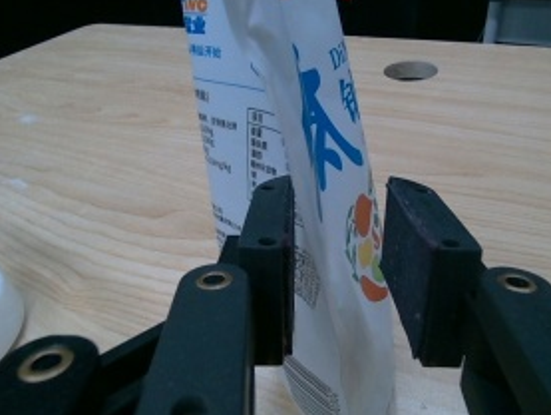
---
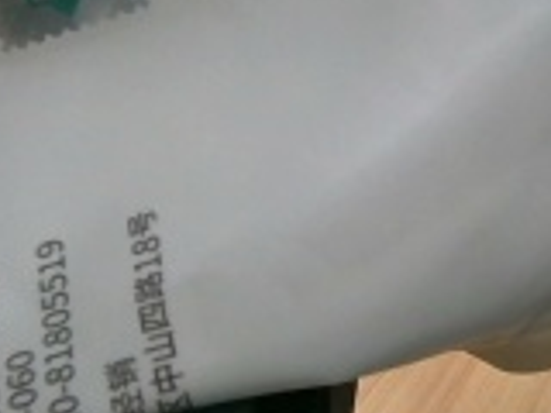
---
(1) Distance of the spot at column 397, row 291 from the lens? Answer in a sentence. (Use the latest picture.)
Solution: The estimated depth of the spot at column 397, row 291 from the camera is 6.7 centimeters.
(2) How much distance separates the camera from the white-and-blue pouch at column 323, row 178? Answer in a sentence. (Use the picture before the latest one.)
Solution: The distance between the camera and the white-and-blue pouch at column 323, row 178 comes out to 9.8 centimeters.
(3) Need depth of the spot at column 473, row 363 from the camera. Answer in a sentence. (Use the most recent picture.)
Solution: The range from the camera to the spot at column 473, row 363 is 26.1 centimeters.
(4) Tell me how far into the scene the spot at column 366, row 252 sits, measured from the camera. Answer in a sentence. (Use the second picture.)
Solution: In camera coordinates, the spot at column 366, row 252 has a depth of 6.6 centimeters.
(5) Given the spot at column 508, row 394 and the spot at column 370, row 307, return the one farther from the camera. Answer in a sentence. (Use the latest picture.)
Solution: Of the spot at column 508, row 394 and the spot at column 370, row 307, the more remote from the camera is the spot at column 508, row 394.
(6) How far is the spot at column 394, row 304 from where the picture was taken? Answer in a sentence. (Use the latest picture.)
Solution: In camera coordinates, the spot at column 394, row 304 has a depth of 6.7 centimeters.
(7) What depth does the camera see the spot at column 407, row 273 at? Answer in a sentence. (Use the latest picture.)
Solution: In camera coordinates, the spot at column 407, row 273 has a depth of 6.7 centimeters.
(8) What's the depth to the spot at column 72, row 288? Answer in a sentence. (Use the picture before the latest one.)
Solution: From the look of it, the spot at column 72, row 288 is 23.5 centimeters from the camera.
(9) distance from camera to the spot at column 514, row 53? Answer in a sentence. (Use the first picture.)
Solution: The depth of the spot at column 514, row 53 is 39.3 centimeters.
